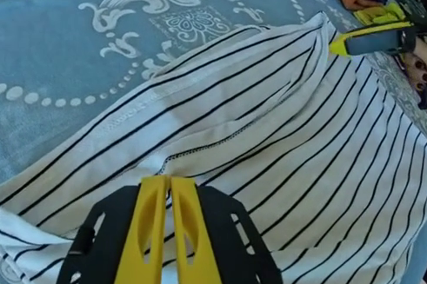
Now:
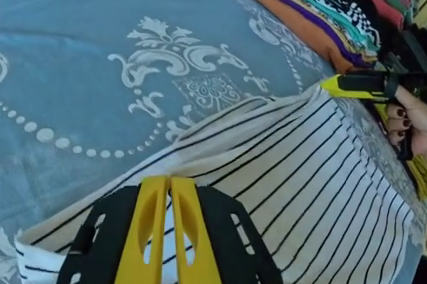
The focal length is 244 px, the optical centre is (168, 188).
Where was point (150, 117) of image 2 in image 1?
[124, 58]
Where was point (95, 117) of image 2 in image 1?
[64, 67]
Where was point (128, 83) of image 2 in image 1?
[100, 28]
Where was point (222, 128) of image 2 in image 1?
[207, 60]
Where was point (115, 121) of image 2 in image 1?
[86, 67]
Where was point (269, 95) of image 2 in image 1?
[263, 25]
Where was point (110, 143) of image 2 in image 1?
[80, 91]
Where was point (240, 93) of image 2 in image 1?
[229, 24]
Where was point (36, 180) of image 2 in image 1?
[7, 139]
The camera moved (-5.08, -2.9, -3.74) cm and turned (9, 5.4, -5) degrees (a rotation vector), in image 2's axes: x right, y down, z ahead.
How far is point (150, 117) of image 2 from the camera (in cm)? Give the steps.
Same point in image 1: (124, 58)
Lens distortion: too large to triangulate
Estimated depth ~ 37.3 cm
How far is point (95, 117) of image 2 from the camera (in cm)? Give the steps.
Same point in image 1: (64, 67)
Lens distortion: too large to triangulate
Estimated depth ~ 34.5 cm
